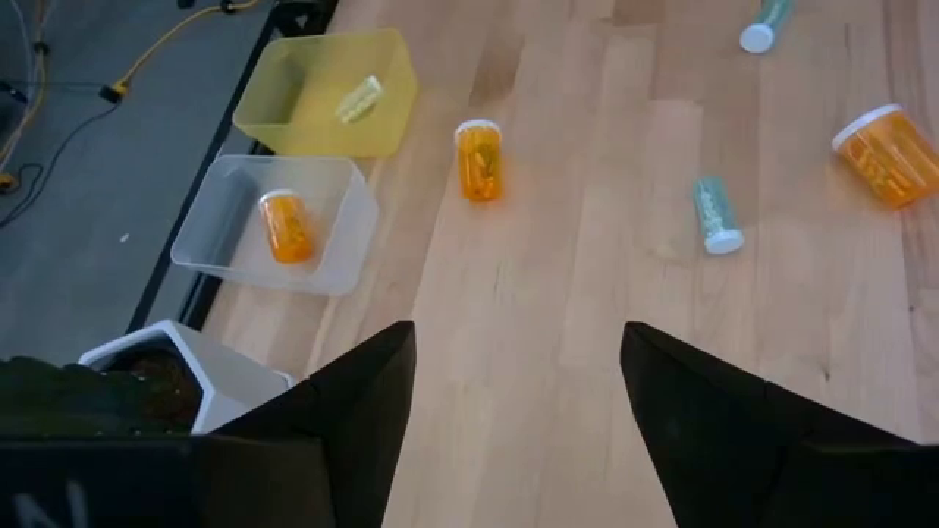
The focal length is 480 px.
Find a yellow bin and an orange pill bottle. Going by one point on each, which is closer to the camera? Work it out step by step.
Yellow bin: at (327, 100), depth ≈ 58.6 cm
Orange pill bottle: at (477, 137), depth ≈ 45.5 cm
Depths: 45.5 < 58.6
Closer to the camera: orange pill bottle
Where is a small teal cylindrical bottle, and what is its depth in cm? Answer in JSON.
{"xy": [722, 232], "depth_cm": 36.8}
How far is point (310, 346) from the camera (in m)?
0.46
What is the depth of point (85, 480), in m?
0.04
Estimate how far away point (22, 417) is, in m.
0.23
